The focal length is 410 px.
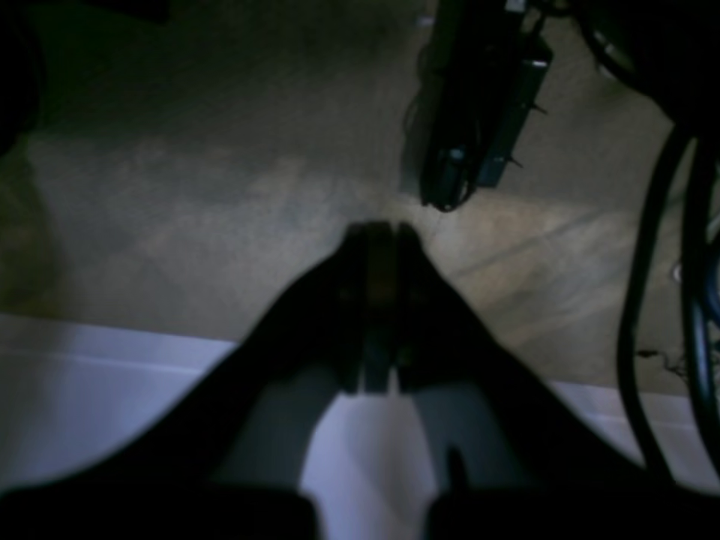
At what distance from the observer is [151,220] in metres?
0.772

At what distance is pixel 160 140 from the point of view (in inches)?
25.06

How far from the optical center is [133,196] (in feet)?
2.394

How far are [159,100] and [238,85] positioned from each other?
0.401 ft

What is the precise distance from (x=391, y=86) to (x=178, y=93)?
0.976ft

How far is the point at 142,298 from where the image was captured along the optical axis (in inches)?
37.94

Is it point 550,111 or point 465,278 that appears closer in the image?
point 550,111

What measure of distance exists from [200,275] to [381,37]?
605 millimetres

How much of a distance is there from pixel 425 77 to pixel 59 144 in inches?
22.70

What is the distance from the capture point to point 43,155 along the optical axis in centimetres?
67.3

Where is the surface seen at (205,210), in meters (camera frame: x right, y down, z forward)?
(-0.275, -0.107, 0.739)

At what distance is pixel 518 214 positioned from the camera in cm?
71.2

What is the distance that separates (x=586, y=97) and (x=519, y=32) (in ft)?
0.531

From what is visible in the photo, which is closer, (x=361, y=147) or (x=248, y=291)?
(x=361, y=147)

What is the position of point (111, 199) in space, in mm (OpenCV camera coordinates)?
(-442, -126, 736)

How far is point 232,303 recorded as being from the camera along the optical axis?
94.8 centimetres

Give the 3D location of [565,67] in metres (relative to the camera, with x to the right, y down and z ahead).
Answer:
(0.269, -0.266, 0.526)

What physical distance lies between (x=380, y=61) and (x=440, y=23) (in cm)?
8.4

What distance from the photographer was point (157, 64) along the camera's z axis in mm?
548

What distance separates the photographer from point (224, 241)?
0.796m
